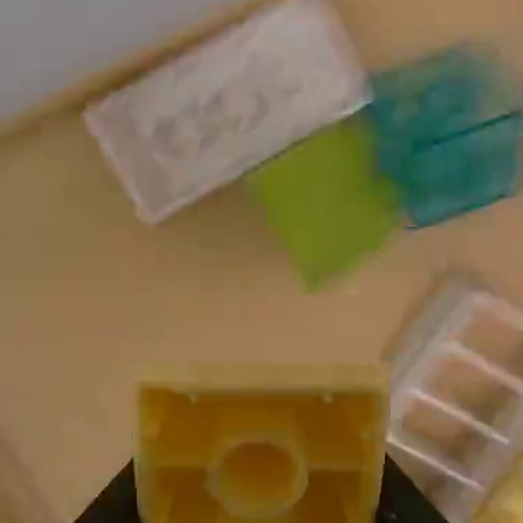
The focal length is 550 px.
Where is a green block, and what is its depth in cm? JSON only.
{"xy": [326, 198], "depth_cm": 13.6}
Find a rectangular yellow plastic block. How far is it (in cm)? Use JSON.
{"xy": [261, 458], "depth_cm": 7.2}
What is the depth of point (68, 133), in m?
0.154
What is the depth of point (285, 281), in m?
0.166
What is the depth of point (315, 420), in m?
0.072
